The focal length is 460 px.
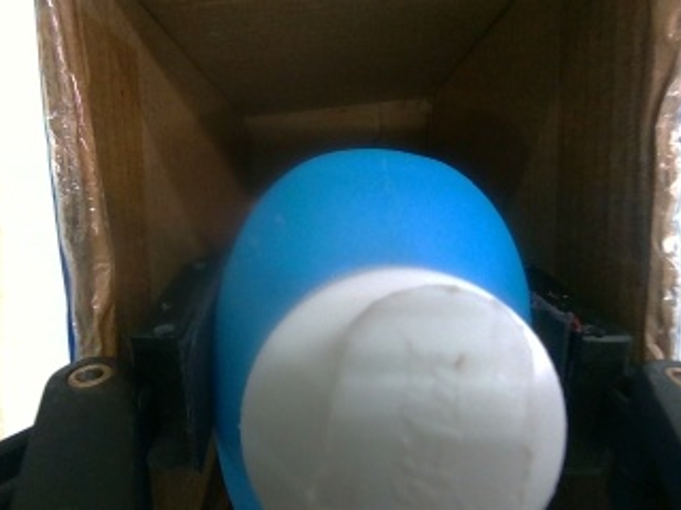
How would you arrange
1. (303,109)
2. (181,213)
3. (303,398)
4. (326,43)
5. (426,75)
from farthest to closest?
(303,109) → (426,75) → (326,43) → (181,213) → (303,398)

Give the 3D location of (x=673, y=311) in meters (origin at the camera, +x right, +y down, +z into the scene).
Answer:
(0.046, 0.008, 0.067)

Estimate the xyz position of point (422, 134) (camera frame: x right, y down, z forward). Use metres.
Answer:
(0.041, -0.060, 0.235)

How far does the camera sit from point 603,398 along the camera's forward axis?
72mm

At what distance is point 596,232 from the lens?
93 millimetres

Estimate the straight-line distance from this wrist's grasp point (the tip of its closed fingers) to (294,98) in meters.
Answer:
0.123

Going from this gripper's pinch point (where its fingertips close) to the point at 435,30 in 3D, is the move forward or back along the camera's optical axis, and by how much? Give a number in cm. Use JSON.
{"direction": "forward", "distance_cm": 2.8}

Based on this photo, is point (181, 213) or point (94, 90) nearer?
point (94, 90)

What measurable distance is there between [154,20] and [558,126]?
96mm

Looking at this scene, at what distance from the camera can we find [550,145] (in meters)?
0.110

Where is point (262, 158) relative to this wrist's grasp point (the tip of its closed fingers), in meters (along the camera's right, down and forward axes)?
(-0.042, -0.057, 0.122)

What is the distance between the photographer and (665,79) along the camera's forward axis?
0.074m

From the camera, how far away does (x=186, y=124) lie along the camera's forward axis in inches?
4.99

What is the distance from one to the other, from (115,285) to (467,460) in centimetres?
5.3

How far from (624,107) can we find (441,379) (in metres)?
0.061

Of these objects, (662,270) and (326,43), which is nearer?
(662,270)

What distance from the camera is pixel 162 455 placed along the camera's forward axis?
2.79 inches

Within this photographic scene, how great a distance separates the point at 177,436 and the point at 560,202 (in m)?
0.092

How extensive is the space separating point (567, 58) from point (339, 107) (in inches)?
5.62

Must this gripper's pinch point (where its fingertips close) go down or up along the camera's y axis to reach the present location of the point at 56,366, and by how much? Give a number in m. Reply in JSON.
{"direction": "down", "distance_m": 0.056}

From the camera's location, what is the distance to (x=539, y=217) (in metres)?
0.100

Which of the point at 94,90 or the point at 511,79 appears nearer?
the point at 94,90

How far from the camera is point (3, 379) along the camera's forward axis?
25.5cm

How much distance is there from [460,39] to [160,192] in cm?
10.3

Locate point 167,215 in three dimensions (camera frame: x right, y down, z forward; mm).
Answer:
(-35, -8, 91)

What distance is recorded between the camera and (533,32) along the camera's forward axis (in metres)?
0.116

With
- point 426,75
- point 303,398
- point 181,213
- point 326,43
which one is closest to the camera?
point 303,398
